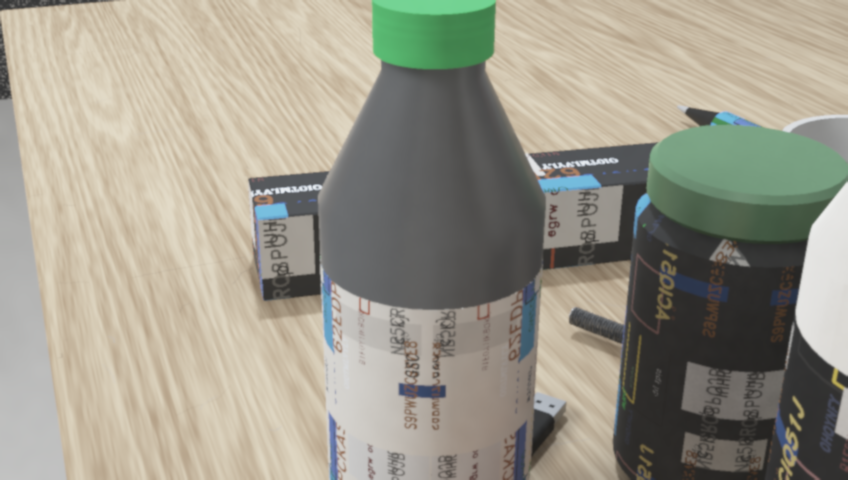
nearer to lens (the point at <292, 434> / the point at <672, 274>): The point at <672, 274>
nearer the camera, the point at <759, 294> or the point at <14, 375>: The point at <759, 294>
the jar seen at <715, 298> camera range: 31.7 cm
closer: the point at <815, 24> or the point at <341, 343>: The point at <341, 343>
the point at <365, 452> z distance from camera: 29.7 cm
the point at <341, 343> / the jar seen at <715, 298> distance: 10.9 cm
